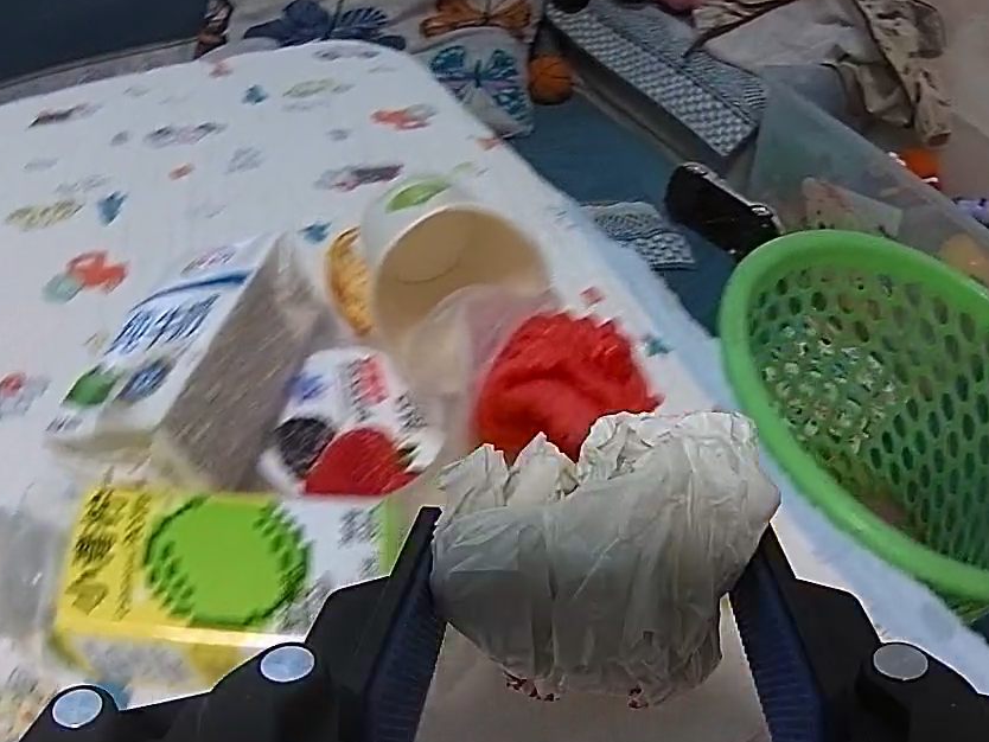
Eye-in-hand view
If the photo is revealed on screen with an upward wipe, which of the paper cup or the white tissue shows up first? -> the white tissue
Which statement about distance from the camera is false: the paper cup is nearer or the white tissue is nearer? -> the paper cup is nearer
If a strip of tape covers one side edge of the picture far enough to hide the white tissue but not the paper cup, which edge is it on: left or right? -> right
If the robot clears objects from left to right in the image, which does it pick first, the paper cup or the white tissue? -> the paper cup
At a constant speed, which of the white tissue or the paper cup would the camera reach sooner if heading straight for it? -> the white tissue
